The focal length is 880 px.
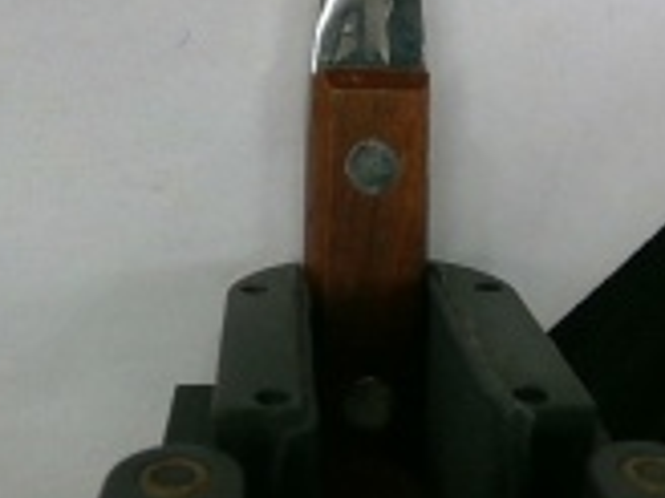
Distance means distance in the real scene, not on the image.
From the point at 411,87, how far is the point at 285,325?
1.10 inches

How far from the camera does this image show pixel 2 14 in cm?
10.0

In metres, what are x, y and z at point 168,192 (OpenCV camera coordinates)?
(-0.020, -0.007, 0.104)

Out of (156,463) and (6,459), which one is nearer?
(156,463)

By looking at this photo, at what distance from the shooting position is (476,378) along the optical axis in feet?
0.250

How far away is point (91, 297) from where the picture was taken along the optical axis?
105mm

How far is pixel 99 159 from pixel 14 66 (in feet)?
0.047

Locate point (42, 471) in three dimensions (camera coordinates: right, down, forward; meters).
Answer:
(-0.036, 0.028, 0.107)

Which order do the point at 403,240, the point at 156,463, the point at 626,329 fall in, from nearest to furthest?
1. the point at 156,463
2. the point at 403,240
3. the point at 626,329

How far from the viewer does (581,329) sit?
111 mm

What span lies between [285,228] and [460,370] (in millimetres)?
33

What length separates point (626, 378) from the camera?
0.112 meters

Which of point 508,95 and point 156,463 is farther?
point 508,95

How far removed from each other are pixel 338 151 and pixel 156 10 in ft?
0.096

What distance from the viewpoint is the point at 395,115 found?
9.1 centimetres

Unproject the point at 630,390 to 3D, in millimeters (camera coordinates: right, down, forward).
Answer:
(37, 18, 111)

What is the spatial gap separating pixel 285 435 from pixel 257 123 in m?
0.046

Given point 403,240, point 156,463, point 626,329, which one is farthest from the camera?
point 626,329

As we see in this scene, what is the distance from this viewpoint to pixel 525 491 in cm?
7.0

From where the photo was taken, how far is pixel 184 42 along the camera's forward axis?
10.2cm

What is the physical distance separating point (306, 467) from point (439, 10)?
5.8cm

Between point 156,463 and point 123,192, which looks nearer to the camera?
point 156,463

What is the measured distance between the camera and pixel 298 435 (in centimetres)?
6.9
